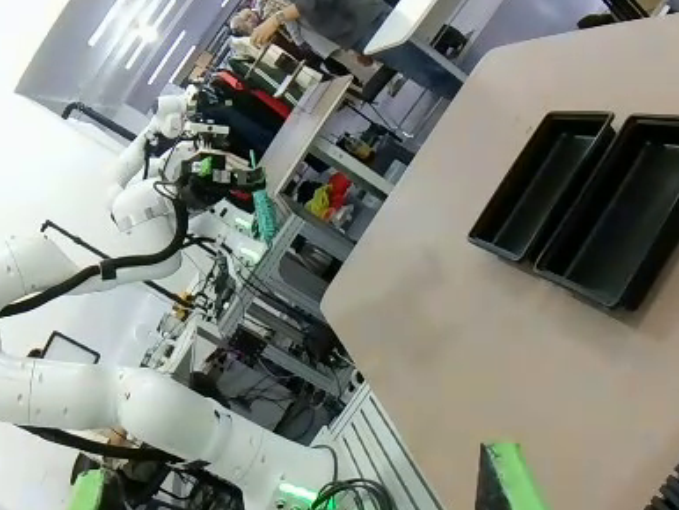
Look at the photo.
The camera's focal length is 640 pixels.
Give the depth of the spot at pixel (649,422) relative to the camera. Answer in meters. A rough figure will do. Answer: 0.40 meters.
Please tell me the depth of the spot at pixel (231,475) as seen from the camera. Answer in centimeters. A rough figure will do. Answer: Estimated at 100 centimeters.
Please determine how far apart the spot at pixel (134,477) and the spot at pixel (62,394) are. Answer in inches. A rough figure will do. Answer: 89 inches
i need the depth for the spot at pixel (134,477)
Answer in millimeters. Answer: That's 2841 millimeters.
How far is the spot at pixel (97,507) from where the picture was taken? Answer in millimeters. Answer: That's 112 millimeters.
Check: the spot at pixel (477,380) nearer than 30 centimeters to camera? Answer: no
